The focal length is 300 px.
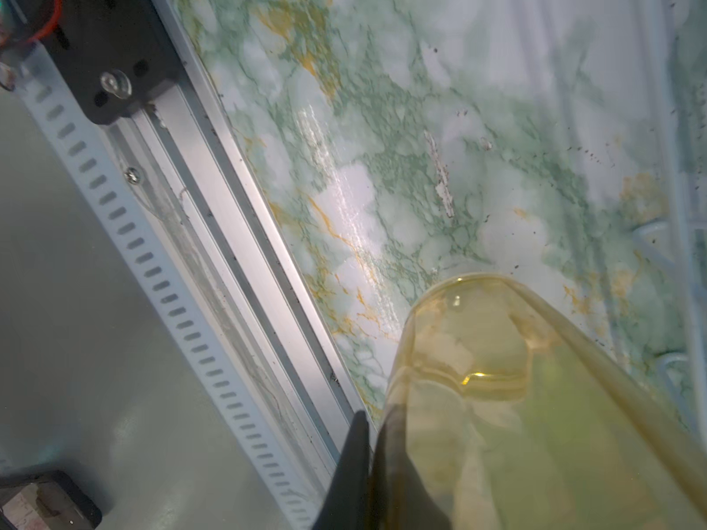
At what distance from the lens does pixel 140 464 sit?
324 mm

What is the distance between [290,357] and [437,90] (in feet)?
0.628

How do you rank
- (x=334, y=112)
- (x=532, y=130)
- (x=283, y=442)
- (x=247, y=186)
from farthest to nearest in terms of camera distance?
(x=283, y=442) → (x=247, y=186) → (x=334, y=112) → (x=532, y=130)

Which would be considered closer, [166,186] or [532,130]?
[532,130]

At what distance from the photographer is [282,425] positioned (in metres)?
0.255

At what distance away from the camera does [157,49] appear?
6.47 inches

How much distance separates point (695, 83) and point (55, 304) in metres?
0.439

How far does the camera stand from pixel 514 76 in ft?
0.434

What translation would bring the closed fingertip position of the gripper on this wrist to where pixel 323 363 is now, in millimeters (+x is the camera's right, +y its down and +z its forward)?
(-27, 21, 130)

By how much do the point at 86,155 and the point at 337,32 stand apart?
0.185 m

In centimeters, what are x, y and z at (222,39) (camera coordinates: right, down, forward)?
(-7.0, -11.4, 16.2)

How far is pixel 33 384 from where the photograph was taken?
31.8 cm

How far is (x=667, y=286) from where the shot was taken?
145mm

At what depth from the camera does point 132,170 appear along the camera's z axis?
20.1 centimetres

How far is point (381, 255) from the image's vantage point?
181mm

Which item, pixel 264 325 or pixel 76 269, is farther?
pixel 76 269

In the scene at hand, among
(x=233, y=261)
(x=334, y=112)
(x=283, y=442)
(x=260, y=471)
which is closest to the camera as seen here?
(x=334, y=112)

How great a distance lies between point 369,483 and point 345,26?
17.4 centimetres

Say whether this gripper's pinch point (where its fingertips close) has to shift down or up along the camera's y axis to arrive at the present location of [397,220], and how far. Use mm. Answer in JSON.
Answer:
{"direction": "up", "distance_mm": 72}

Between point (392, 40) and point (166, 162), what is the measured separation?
0.155 m

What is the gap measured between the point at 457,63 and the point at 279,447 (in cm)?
29.4

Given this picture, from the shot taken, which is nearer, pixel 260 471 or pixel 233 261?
pixel 233 261

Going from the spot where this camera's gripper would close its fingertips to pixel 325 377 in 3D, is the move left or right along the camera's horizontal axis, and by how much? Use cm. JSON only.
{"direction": "left", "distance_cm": 2.6}

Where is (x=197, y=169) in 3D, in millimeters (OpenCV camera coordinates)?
(-98, -57, 193)

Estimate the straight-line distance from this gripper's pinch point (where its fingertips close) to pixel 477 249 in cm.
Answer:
11.1

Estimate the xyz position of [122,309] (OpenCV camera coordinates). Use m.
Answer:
(-0.184, 0.033, 0.252)

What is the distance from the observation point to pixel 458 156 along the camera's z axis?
0.151m
